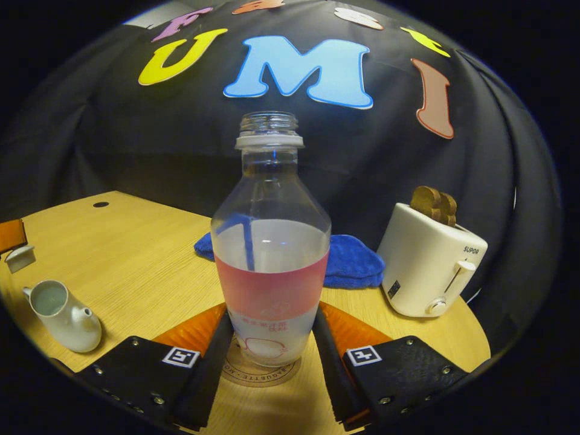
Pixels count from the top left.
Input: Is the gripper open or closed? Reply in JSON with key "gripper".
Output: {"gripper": "open"}
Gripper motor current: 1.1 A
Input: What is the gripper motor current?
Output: The gripper motor current is 1.1 A.
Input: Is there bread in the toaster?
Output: Yes, there is bread sticking out of the toaster.
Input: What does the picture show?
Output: A fisheye view of a gripper around a clear plastic bottle on a wooden table, with a white toaster, a blue cloth and a small pale jug nearby, and colourful letters on a black curtain behind.
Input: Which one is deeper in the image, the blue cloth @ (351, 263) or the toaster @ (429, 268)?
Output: The blue cloth
